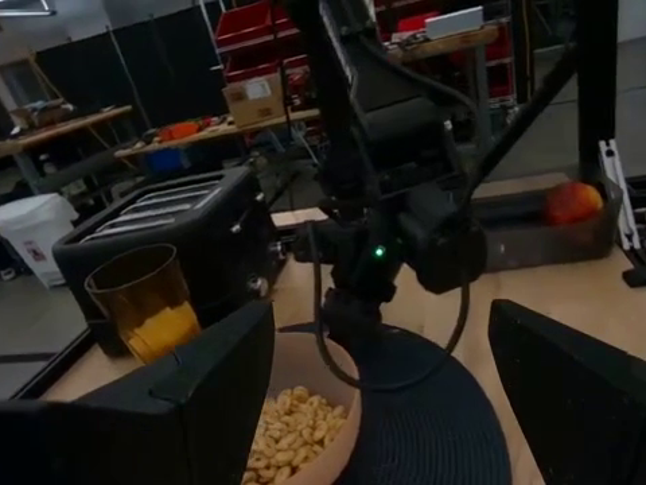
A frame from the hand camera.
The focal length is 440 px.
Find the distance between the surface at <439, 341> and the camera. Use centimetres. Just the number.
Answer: 47.8
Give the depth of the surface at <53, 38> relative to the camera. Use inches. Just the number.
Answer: 193.1
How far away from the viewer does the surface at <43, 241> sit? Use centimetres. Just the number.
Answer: 328.1
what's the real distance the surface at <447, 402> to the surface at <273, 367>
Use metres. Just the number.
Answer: 0.172
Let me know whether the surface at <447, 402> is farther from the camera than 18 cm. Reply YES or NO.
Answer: YES.
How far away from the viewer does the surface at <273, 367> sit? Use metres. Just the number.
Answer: 0.440
